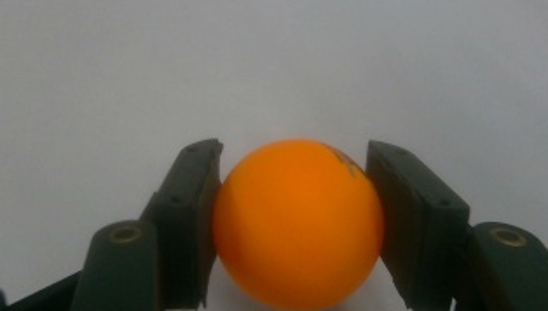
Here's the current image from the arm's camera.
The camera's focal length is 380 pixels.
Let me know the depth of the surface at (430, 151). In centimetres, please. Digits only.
14.4
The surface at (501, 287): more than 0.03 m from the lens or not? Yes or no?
yes
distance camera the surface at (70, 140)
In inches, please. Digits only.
5.7
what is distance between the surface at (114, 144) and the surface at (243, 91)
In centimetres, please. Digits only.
5.5
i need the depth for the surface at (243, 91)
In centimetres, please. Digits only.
15.4
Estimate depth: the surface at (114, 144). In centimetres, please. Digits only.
14.4
